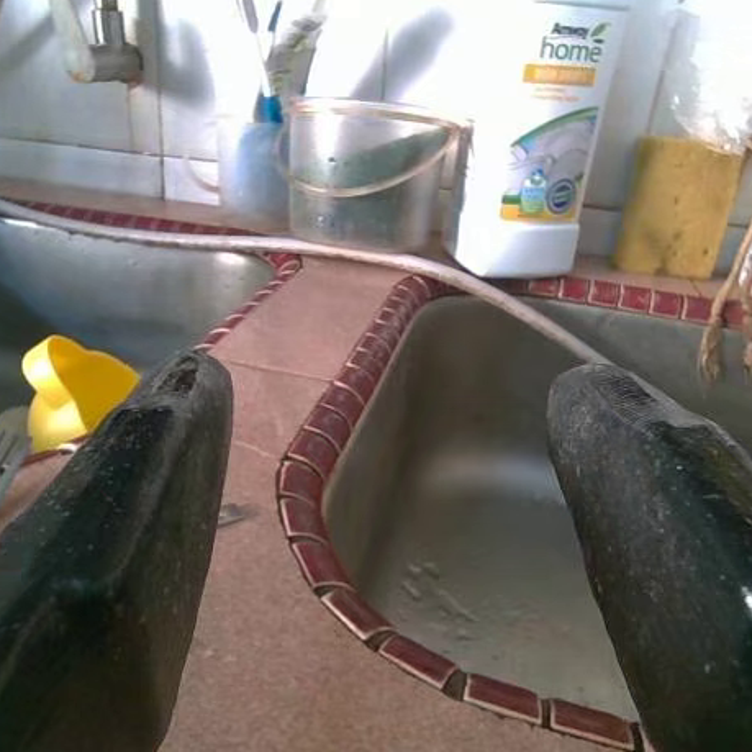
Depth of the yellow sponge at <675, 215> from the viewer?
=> The yellow sponge at <675, 215> sits about 44.1 centimetres away.
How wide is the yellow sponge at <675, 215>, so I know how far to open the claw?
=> About 6.3 centimetres, judging by the image.
